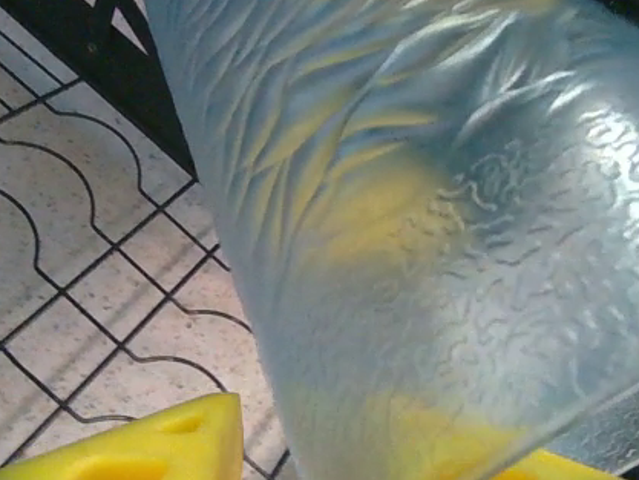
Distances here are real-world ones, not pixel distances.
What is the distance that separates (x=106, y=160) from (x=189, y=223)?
0.200 ft

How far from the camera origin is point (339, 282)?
6.8 cm

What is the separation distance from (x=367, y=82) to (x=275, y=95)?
0.014m

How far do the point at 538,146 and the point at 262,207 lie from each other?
35mm

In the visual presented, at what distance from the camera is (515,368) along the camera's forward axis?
0.183ft

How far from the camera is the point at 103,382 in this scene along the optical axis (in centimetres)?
28.2

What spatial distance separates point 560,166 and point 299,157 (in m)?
0.031

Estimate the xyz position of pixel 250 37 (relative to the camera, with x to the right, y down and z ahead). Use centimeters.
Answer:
(-1.1, -3.1, 8.9)

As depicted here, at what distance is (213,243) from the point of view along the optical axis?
35.2cm

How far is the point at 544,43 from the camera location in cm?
7.0

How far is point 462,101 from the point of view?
6.8cm

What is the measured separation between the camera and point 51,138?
13.09 inches

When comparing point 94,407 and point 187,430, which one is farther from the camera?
point 94,407

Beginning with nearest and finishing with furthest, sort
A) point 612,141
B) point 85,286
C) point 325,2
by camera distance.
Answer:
point 612,141, point 325,2, point 85,286

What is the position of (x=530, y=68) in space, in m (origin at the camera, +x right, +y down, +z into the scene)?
(0.024, -0.020, 0.068)

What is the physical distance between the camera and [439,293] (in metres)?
0.061

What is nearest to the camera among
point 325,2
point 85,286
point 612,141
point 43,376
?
point 612,141

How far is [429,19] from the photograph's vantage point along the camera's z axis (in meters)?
0.076

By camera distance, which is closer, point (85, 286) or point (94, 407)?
point (94, 407)

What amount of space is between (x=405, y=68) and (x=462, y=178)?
0.018 m

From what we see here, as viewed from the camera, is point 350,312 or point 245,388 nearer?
point 350,312

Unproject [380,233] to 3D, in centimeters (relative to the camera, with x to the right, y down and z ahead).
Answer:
(0.7, -0.1, 6.6)

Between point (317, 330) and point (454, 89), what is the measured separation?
32 millimetres
